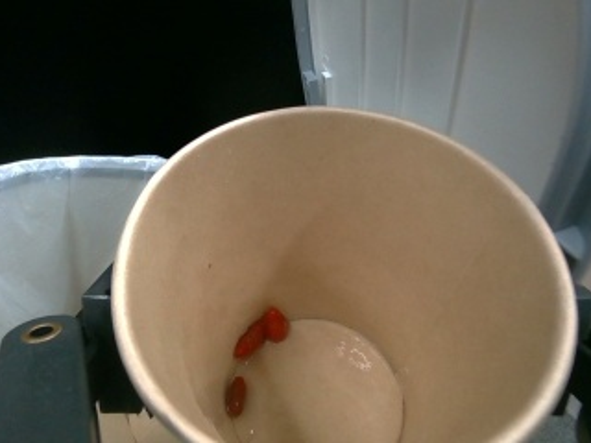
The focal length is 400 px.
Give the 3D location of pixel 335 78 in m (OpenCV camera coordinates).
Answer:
(0.021, -0.077, 0.217)

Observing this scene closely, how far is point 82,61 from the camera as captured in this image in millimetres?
950

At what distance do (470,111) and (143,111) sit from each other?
106.5cm

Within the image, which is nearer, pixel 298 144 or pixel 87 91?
pixel 298 144

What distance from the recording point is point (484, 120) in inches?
4.76

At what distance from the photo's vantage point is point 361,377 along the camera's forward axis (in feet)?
0.462

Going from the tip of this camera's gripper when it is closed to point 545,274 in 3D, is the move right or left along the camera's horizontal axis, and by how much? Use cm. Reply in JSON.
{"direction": "right", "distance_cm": 4.0}

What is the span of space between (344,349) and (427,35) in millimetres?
113

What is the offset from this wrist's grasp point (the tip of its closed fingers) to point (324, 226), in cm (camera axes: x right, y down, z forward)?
(0.4, -0.5, 0.9)

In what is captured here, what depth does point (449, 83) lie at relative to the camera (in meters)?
0.130

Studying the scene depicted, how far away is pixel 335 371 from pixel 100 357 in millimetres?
91

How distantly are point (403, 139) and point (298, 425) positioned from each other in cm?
9.2

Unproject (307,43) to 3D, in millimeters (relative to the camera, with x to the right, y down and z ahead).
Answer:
(7, -100, 224)

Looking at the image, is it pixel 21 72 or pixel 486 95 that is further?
pixel 21 72

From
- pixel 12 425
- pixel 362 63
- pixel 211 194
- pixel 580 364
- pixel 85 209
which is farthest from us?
pixel 85 209

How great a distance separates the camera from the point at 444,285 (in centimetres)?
10.0

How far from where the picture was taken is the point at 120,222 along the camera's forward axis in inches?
9.99

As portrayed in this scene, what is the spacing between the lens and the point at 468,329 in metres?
0.092

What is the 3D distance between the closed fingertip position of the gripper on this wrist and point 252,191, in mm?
24

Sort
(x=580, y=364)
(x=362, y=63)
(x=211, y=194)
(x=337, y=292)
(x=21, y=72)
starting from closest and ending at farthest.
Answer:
(x=580, y=364) < (x=211, y=194) < (x=337, y=292) < (x=362, y=63) < (x=21, y=72)

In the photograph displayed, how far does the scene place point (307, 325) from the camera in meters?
0.158

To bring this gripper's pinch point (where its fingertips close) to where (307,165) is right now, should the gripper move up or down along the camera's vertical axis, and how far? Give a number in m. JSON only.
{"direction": "up", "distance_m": 0.021}

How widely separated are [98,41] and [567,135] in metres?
1.065

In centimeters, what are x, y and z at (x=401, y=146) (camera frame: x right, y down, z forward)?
(2.4, -1.7, 9.3)

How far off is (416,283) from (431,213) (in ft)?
0.084

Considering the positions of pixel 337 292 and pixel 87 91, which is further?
pixel 87 91

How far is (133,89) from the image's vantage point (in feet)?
3.300
